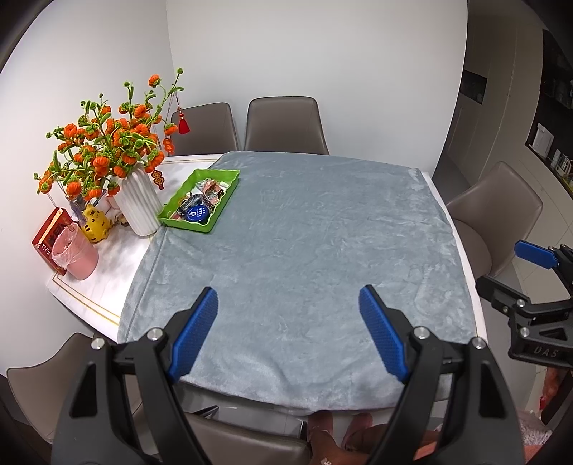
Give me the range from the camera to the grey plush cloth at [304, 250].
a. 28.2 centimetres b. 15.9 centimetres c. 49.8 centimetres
c. 49.8 centimetres
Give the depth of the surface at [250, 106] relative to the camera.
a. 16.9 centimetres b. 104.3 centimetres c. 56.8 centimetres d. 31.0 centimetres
b. 104.3 centimetres
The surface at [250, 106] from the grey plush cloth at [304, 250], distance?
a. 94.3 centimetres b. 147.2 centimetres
a. 94.3 centimetres
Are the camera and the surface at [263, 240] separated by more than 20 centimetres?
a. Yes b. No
a. Yes
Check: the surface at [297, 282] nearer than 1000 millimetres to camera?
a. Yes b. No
a. Yes
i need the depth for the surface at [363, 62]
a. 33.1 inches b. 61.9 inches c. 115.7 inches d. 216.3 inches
a. 33.1 inches
